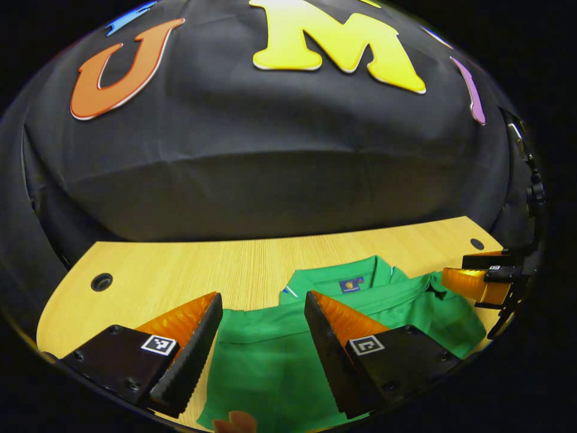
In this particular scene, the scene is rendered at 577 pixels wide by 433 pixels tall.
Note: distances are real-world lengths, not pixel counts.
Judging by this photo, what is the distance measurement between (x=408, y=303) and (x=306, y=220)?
23.6cm

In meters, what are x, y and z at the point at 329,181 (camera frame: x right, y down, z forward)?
(0.068, -0.066, 0.309)

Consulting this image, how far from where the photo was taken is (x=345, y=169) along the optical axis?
0.30 metres

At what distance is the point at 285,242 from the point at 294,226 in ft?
0.12

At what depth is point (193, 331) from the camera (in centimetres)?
7.5

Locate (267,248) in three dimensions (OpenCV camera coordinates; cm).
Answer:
(-3.7, 6.4, 33.0)

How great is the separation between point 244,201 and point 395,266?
10.87 inches

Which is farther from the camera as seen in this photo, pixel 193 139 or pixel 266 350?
pixel 193 139

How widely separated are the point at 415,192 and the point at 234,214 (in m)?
0.37

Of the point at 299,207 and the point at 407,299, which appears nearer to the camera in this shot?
the point at 407,299

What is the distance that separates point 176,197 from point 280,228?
0.20 m

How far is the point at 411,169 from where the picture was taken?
0.31 metres

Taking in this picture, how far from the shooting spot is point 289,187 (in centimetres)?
30.7

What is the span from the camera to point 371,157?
0.960ft

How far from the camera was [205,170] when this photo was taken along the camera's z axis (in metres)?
0.27

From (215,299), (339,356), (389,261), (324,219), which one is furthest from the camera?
(324,219)

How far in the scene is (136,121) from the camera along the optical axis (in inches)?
8.24

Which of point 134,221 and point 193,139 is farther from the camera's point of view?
point 134,221

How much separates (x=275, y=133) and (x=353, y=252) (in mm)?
252

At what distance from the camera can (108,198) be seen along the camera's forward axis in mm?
257

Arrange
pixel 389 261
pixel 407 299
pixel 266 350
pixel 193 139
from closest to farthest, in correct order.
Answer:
pixel 266 350 → pixel 407 299 → pixel 193 139 → pixel 389 261

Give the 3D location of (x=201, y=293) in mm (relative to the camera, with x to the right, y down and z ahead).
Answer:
(-119, 122, 229)

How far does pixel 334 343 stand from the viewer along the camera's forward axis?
7.3cm
